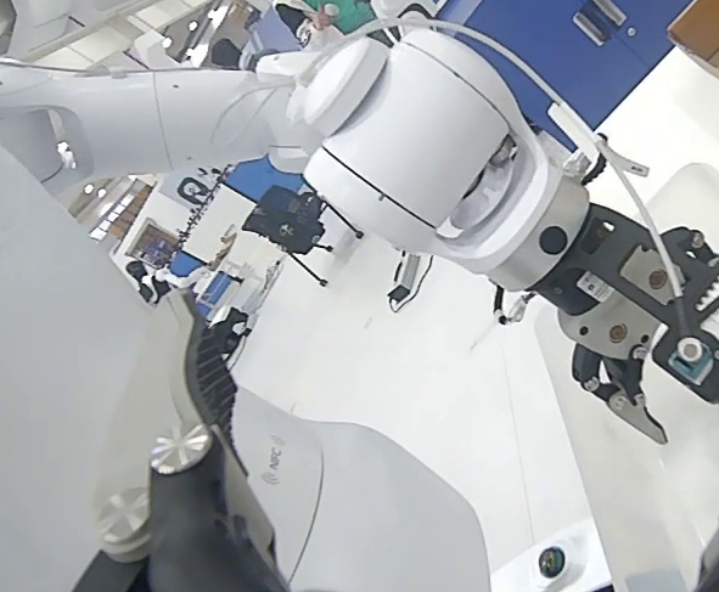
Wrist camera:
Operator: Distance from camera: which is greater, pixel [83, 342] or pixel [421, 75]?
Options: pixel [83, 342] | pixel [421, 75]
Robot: pixel [83, 342]
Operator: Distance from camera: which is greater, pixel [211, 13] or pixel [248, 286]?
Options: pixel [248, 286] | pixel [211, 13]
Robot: pixel [211, 13]
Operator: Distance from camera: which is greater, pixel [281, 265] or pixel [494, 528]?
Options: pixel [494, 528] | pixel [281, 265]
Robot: pixel [281, 265]
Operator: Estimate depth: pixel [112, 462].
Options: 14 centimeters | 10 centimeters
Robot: 10 centimeters
